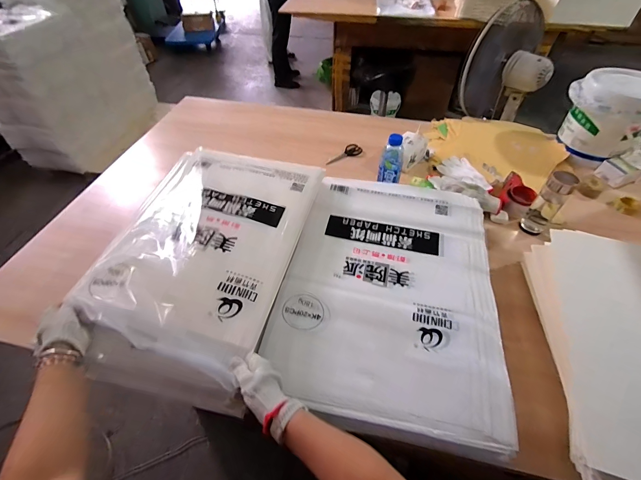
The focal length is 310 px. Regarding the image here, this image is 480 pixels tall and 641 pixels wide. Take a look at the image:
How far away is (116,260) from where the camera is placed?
0.642m

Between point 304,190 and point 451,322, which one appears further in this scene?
point 304,190

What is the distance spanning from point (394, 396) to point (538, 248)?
546 mm

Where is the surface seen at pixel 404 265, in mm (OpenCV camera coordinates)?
(195, 59, 731)

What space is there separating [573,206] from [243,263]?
1.091 m

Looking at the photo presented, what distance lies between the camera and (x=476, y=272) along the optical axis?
0.716 meters

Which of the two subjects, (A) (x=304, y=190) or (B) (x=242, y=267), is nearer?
(B) (x=242, y=267)

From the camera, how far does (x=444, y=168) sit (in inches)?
41.94

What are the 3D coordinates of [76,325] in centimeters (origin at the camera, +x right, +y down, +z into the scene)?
(-40.1, 14.1, 51.5)

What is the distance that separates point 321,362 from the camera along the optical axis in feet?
1.956

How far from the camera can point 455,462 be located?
0.947m

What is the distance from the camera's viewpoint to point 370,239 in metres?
0.786

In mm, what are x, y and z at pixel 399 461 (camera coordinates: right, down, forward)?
(263, 738, 1047)

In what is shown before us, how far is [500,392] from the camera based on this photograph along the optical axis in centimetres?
55.0

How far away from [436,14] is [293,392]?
8.200 feet

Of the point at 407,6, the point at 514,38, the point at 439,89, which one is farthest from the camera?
the point at 439,89

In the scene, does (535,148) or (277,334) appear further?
(535,148)

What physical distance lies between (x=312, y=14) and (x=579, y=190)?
1.994m

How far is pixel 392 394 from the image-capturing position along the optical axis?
56.8cm

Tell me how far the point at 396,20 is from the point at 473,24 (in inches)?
19.46

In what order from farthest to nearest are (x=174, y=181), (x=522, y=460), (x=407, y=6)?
(x=407, y=6) > (x=174, y=181) > (x=522, y=460)

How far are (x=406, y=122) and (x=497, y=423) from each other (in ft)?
3.357

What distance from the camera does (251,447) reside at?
1.198 m
